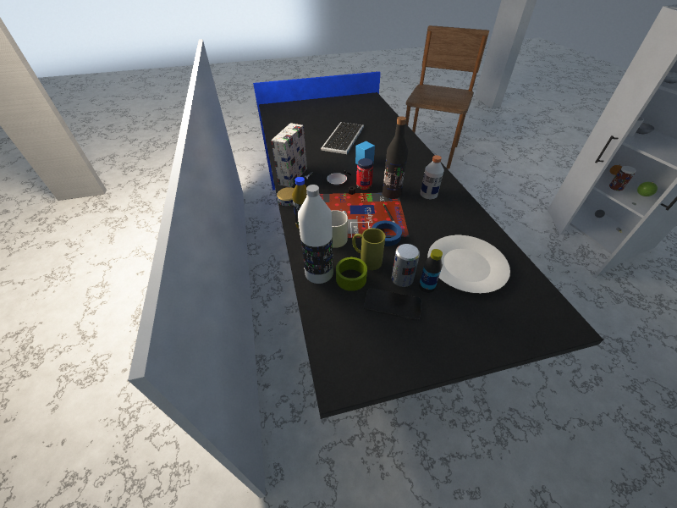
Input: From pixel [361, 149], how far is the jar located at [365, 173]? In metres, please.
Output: They're about 0.19 meters apart.
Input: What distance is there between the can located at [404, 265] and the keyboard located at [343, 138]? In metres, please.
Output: It comes to 0.94 meters.
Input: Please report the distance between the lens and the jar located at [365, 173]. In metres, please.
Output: Depth: 1.26 meters.
